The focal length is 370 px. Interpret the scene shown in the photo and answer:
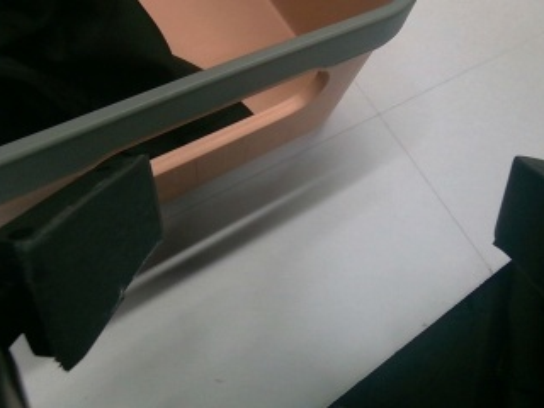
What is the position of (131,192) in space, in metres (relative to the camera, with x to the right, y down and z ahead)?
(-0.029, -0.002, 0.080)

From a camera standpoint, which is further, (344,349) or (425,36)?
(425,36)

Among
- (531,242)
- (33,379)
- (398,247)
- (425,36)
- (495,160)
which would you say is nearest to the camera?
(531,242)

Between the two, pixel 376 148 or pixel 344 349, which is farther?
pixel 376 148

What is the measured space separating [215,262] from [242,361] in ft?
0.144

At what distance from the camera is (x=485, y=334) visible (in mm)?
174

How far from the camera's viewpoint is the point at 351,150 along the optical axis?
0.199 meters

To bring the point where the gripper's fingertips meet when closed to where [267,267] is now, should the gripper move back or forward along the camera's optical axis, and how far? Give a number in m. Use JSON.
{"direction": "forward", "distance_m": 0.065}

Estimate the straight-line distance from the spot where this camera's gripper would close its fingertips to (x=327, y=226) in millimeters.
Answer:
78

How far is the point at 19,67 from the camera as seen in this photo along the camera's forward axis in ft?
0.437

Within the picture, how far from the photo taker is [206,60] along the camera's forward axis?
0.663 feet

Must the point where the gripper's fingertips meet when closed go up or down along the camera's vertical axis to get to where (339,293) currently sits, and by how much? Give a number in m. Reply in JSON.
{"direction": "down", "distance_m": 0.047}

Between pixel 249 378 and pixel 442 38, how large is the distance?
0.237m

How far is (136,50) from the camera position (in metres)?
0.146

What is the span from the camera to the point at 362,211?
7.38 inches

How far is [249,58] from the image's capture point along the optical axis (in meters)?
0.101

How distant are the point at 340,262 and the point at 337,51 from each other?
0.324ft

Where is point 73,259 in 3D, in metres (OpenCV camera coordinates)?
(-0.034, 0.010, 0.066)

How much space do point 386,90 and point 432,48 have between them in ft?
0.174

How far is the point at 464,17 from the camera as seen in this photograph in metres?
0.248

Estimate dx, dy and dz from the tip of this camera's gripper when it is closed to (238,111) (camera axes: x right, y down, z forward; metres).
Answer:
(-0.028, -0.036, 0.056)

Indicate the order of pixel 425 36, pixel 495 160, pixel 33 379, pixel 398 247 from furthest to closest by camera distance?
pixel 425 36 > pixel 495 160 > pixel 398 247 > pixel 33 379

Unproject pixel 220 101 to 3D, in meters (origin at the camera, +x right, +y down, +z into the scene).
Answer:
(-0.014, -0.029, 0.105)

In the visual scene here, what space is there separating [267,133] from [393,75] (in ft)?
0.374

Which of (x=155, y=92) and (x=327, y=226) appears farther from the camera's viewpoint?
(x=327, y=226)

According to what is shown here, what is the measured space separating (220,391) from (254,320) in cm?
3.1

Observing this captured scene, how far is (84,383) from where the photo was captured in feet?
0.486
